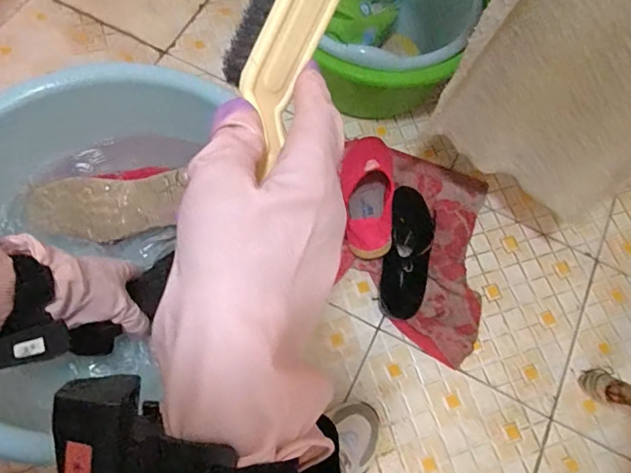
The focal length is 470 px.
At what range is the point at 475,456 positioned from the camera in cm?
67.5

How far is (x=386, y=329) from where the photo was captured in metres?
0.740

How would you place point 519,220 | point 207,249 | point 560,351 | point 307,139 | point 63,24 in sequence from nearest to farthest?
point 207,249
point 307,139
point 560,351
point 519,220
point 63,24

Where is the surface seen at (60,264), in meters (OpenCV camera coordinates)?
(-0.223, 0.024, 0.411)

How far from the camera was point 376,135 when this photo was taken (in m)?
0.865

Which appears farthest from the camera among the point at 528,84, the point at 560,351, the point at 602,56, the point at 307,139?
the point at 560,351

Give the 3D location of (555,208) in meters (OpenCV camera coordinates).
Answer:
(0.343, -0.040, 0.671)

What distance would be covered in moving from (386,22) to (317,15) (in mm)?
610

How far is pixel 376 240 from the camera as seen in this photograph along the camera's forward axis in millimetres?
697

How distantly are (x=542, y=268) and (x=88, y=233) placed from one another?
70.1cm

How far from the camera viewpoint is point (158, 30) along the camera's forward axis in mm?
935

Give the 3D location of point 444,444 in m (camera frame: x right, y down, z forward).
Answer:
(0.187, 0.301, 0.682)

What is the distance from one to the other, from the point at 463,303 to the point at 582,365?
0.663 feet

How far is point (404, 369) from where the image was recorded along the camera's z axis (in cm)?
71.8

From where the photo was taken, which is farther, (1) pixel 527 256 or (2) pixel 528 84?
(1) pixel 527 256

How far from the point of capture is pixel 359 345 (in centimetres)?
72.9

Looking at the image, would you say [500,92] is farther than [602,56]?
Yes

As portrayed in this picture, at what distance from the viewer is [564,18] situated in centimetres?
43.5

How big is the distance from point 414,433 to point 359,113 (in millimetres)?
546

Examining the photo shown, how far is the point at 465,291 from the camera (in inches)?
29.63

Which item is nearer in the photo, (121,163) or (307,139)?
(307,139)

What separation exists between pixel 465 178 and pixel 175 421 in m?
0.760

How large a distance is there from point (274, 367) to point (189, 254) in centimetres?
5.3
